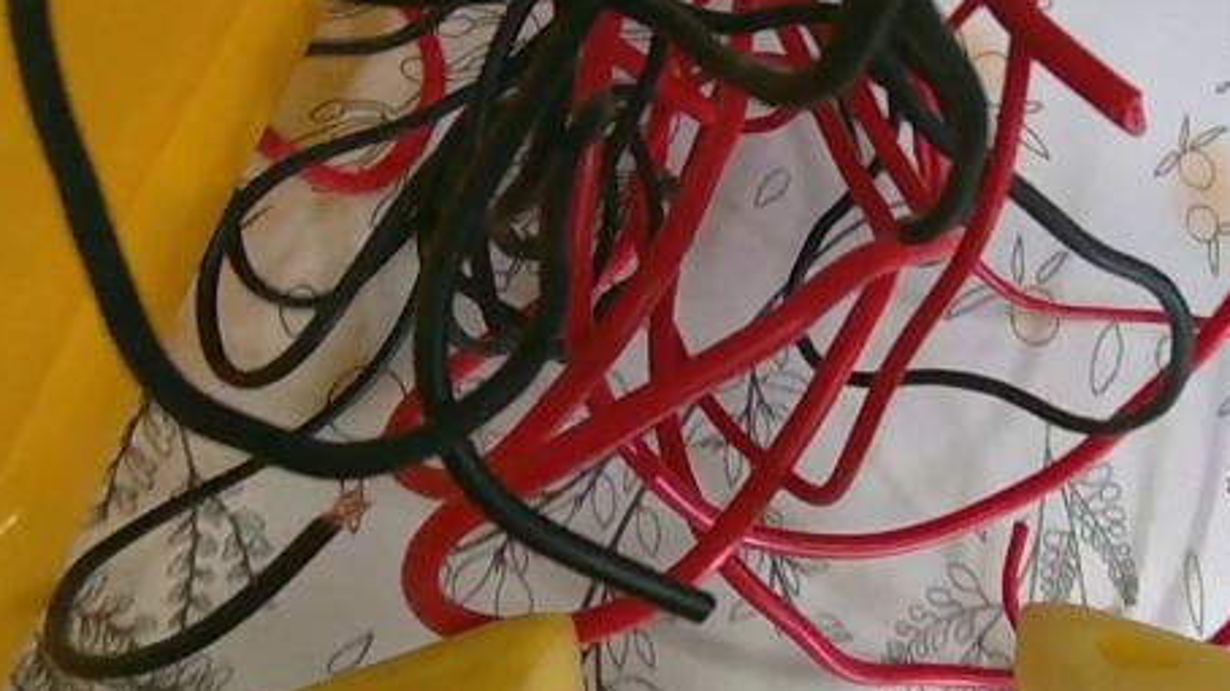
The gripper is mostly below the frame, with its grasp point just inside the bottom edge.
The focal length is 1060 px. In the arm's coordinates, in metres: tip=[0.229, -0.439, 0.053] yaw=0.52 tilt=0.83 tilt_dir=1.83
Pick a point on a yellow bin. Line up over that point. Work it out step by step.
Yellow bin: at (90, 31)
Going straight down, the gripper lands at: (716, 660)
Gap right in the picture ≈ -0.063 m
Gap up in the picture ≈ 0.050 m
Picture right, in the arm's axes = (cos(yaw), sin(yaw)) = (cos(0.52), sin(0.52)) = (0.868, 0.497)
Picture up, in the arm's axes = (-sin(yaw), cos(yaw)) = (-0.497, 0.868)
Move = gap right × picture right + gap up × picture up = -0.063 × (0.868, 0.497) + 0.050 × (-0.497, 0.868) = (-0.080, 0.012) m
Target = tip + move = (0.229, -0.439) + (-0.080, 0.012) = (0.149, -0.427) m
Length of the move = √((-0.080)² + 0.012²) = 0.081 m
Lined up to begin with (within 0.02 m)? 0.081 ≥ 0.02, so no
